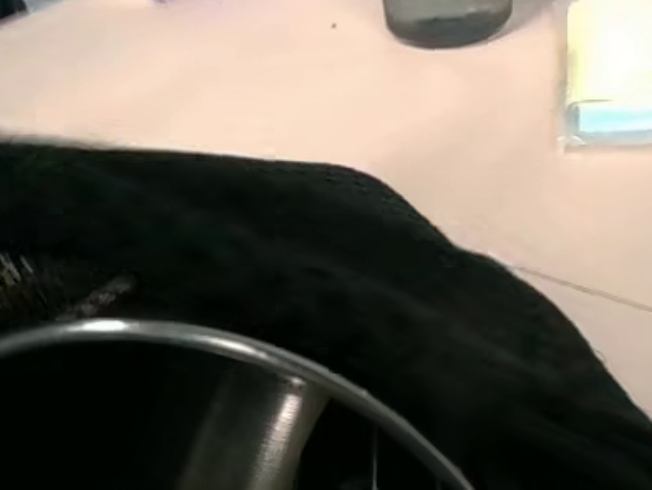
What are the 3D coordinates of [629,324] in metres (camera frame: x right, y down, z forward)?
(0.100, 0.026, 0.206)

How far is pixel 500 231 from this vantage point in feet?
0.83

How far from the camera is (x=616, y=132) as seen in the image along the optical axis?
28.2 cm

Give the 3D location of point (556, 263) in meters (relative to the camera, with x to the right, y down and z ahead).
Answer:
(0.086, 0.007, 0.234)

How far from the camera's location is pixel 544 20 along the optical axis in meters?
0.40

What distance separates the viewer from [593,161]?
27.9cm

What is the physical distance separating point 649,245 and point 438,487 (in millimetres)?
205

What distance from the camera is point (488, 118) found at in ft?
1.05

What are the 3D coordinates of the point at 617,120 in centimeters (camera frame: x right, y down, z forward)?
(13.2, -5.6, 28.2)

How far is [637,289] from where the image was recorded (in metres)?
0.22

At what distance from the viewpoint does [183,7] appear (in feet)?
1.78

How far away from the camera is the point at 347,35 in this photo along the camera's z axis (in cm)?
43.8

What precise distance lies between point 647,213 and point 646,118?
5.7 centimetres

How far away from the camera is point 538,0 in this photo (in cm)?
42.8

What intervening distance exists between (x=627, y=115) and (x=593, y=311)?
0.378ft
